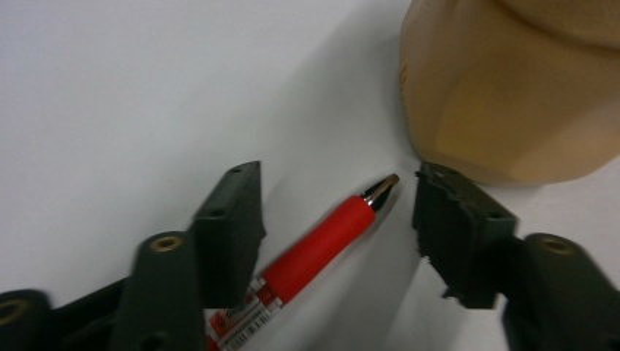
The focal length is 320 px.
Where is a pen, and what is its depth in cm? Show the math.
Pixel: (291, 272)
Endpoints: (290, 248), (313, 275)
Span in pixels = √((313 − 290)² + (275 − 248)²) = 35 px
True span ≈ 1.0 cm
Distance = focal length × true span / span in pixels = 320 × 1.0 / 35 = 9.1 cm
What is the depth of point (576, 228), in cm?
10.9
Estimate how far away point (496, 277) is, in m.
0.067
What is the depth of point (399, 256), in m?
0.104
